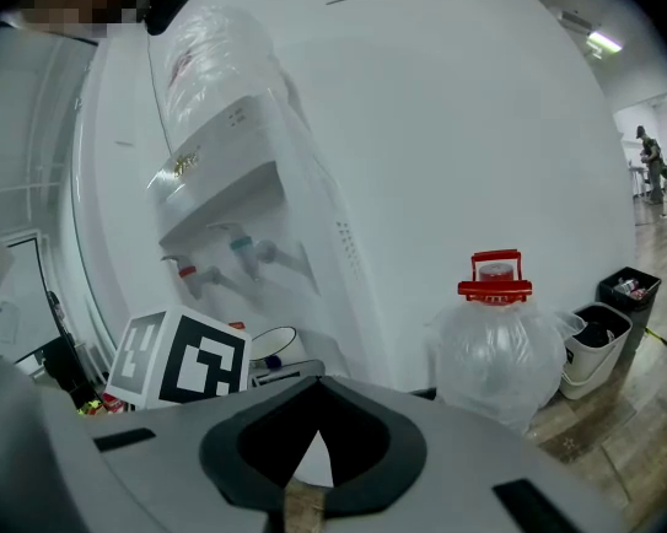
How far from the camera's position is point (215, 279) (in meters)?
0.253

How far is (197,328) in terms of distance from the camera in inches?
3.81

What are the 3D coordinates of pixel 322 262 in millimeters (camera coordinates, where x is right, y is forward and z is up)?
(-12, 197, 5)

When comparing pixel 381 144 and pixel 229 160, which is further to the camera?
pixel 381 144

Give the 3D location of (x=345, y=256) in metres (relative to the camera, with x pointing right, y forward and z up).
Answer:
(0.019, 0.285, 0.016)

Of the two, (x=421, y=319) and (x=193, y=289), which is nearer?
(x=193, y=289)

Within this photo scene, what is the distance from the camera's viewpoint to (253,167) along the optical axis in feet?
0.581

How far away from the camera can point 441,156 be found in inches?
14.67

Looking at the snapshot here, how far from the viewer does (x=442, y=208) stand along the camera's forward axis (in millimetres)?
397

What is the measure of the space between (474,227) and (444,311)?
0.217 m

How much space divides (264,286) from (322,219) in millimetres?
123

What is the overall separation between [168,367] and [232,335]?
4.9cm

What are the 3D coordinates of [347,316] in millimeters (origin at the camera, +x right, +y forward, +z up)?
(16, 205, -56)

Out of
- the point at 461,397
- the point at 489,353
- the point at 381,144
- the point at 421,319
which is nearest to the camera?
the point at 489,353

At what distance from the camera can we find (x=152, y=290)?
1.663 feet

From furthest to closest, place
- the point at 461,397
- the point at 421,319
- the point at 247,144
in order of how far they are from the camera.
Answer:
the point at 421,319, the point at 461,397, the point at 247,144

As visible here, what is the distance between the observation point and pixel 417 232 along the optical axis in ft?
1.369

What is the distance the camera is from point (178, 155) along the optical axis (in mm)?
189

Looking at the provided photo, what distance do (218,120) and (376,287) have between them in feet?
1.433

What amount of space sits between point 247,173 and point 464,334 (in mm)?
411

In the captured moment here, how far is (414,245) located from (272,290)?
34.0cm

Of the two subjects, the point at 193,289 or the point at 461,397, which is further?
the point at 461,397

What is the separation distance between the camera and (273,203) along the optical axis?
8.39 inches
